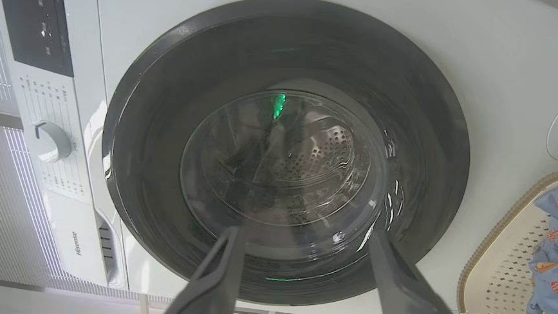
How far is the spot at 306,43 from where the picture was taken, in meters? 0.323 meters
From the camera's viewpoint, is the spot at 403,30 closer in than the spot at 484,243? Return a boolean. true
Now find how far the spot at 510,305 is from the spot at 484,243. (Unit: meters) 0.115 meters
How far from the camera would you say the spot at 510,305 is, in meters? 0.457 meters
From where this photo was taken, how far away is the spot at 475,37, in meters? 0.352 meters
